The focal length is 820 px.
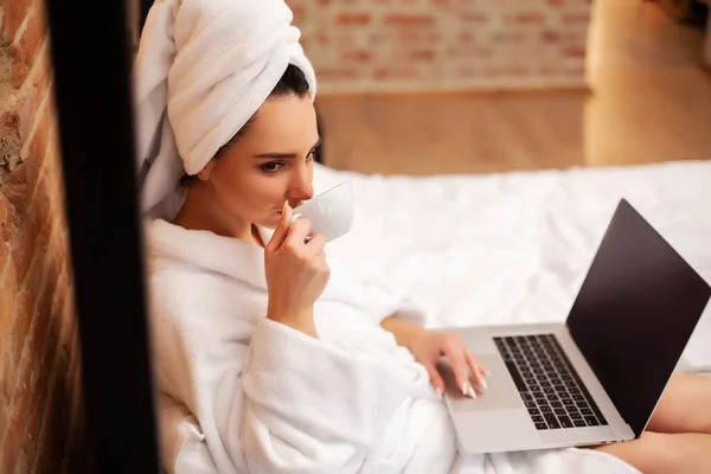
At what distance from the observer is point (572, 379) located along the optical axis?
1.32 meters

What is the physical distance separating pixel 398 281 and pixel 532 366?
0.42 metres

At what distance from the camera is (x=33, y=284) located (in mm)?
1049

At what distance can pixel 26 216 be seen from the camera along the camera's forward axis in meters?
1.03

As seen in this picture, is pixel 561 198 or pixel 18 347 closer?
pixel 18 347

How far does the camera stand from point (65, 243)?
4.29 feet

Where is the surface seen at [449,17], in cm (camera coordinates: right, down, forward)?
(45, -104, 387)

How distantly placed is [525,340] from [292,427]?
22.6 inches

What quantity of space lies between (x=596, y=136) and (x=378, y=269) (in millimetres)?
2041

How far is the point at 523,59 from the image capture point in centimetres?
397

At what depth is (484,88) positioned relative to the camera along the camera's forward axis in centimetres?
399

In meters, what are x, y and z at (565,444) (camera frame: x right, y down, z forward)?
(0.30, 0.29, 1.15)

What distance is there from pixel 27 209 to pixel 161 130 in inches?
8.3

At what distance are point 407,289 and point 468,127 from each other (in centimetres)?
206

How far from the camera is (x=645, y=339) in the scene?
121 cm

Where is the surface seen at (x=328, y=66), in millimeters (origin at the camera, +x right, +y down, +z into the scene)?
(-128, -818, 3928)

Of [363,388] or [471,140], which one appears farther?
[471,140]

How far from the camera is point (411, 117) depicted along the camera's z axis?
12.2 ft

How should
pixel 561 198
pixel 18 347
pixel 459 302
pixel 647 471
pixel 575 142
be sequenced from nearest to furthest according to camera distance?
pixel 18 347
pixel 647 471
pixel 459 302
pixel 561 198
pixel 575 142

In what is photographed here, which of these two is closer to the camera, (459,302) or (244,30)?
(244,30)

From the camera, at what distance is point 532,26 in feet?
12.8

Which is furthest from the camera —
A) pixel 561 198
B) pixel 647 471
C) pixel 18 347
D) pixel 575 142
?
pixel 575 142

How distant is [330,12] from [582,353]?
278 centimetres
